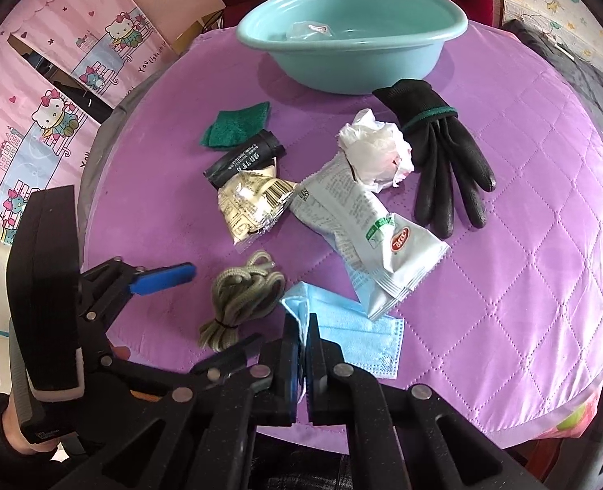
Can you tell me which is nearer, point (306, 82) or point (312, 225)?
point (312, 225)

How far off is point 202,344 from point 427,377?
0.18 metres

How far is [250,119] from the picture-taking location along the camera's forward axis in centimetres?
26.4

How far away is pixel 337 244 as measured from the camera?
17.6 cm

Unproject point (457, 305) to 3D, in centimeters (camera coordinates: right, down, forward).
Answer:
(11.9, 4.5, 16.1)

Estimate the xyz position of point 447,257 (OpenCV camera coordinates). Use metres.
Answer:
(0.115, 0.008, 0.173)

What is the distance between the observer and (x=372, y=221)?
0.16m

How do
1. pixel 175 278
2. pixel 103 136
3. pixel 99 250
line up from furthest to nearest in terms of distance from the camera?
pixel 103 136 > pixel 99 250 > pixel 175 278

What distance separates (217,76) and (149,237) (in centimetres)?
28.4

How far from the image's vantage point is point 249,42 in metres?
0.19

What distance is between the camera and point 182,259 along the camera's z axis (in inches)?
9.55

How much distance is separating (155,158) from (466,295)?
40.5cm

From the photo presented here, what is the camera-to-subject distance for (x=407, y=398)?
65 millimetres

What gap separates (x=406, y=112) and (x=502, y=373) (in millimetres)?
233

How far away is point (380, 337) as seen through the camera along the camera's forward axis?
0.17 meters

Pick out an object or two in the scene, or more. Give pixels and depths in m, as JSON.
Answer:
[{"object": "grey snack packet", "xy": [357, 225], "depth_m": 0.173}]

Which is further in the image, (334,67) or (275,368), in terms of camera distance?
(334,67)

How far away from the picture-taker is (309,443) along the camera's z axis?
159 mm
